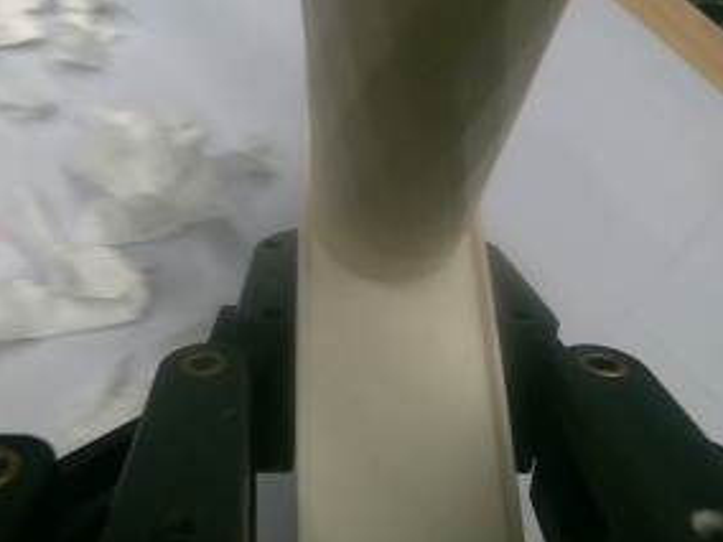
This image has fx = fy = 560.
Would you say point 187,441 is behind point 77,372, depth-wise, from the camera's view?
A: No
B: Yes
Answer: A
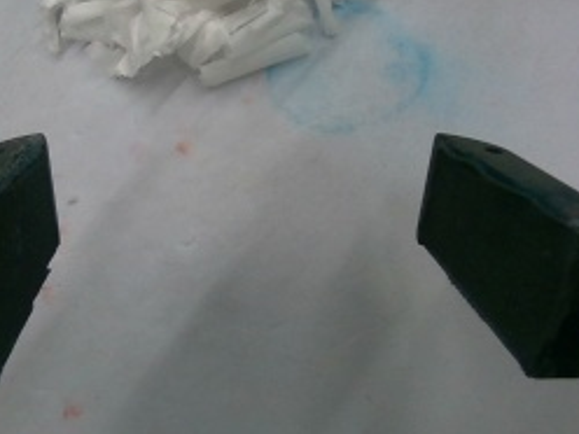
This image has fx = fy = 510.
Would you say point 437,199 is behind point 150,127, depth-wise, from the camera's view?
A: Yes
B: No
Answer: B
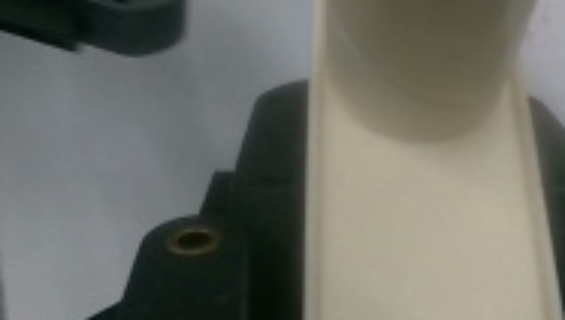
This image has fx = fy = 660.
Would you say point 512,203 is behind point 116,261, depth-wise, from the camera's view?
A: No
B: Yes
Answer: A
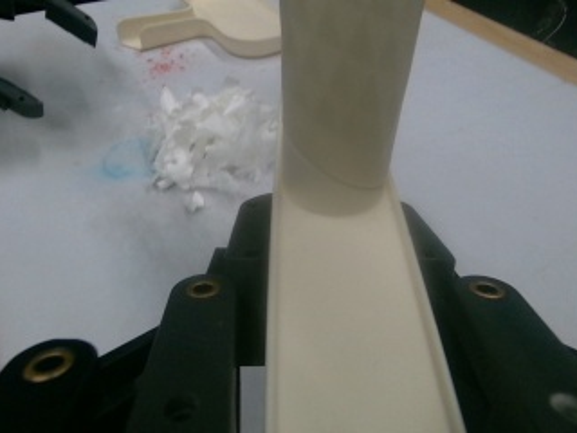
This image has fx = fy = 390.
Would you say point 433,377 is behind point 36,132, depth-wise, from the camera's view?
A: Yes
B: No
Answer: B
